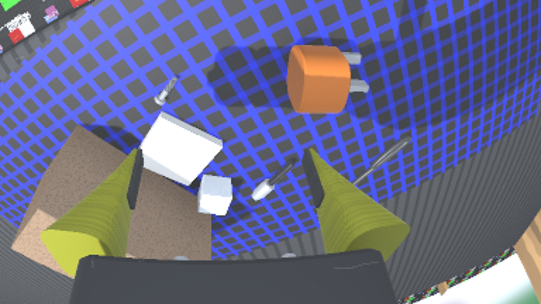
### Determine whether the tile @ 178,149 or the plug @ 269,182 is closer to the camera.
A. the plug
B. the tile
B

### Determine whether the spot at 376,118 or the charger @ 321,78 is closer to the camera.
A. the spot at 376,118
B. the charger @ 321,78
B

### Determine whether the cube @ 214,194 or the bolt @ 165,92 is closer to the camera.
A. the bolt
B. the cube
A

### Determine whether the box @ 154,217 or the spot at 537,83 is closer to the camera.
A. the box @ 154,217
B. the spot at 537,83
A

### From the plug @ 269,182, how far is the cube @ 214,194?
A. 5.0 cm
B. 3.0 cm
A

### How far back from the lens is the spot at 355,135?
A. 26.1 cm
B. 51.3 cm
A

